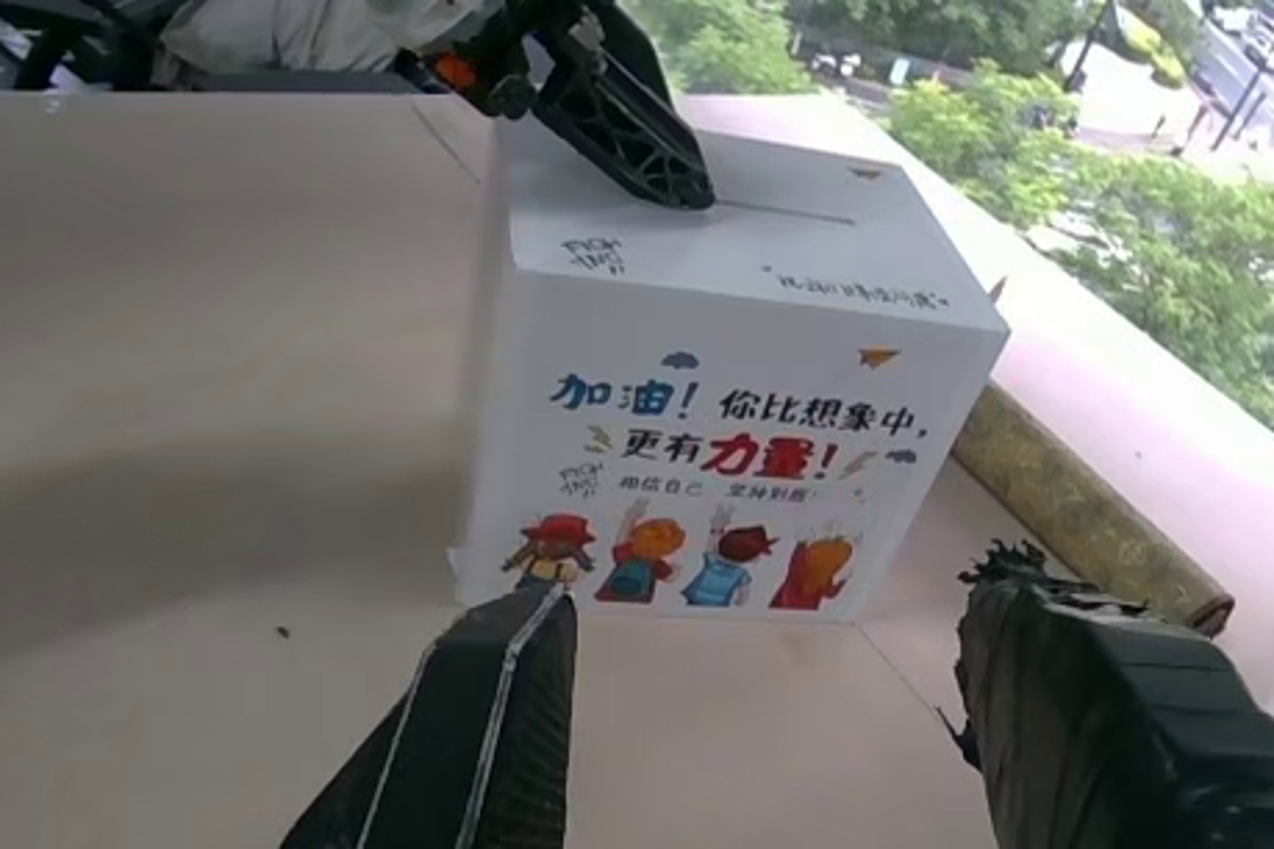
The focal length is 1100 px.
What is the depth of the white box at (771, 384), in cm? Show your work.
True span ≈ 17.3 cm
Endpoints: (479, 359), (969, 402)
Apparent span = sqrt((969 - 479)^2 + (402 - 359)^2) = 492 px
Distance = focal length * true span / apparent span = 1100 * 17.3 / 492 = 38.7 cm
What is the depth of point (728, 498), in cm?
40.5
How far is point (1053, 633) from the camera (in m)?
0.084
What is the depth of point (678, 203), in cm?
38.0
